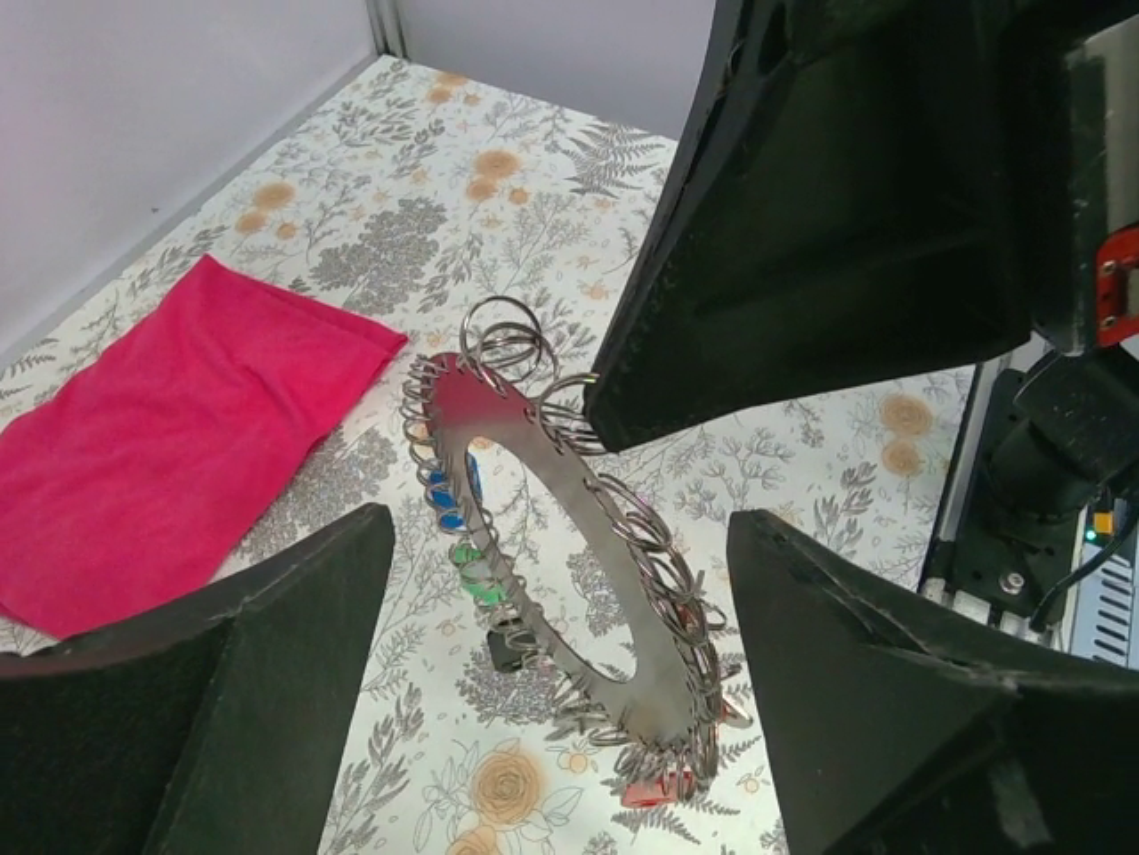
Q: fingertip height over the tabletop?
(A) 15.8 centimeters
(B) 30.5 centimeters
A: B
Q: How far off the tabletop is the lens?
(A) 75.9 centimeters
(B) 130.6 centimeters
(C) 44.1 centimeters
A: C
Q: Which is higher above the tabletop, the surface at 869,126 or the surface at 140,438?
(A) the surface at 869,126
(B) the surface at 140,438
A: A
